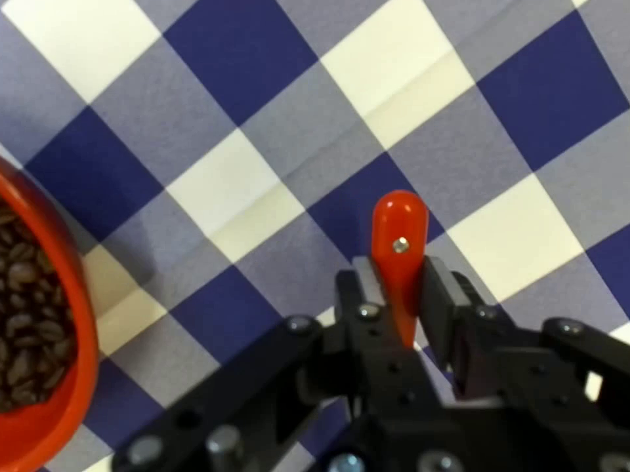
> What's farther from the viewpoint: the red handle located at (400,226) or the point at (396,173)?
The point at (396,173)
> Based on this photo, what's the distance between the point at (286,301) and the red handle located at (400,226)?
8.6cm
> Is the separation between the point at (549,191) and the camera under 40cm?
Yes
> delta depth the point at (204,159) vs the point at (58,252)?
4.4cm
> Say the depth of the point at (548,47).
18.0cm
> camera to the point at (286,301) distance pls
22.5cm
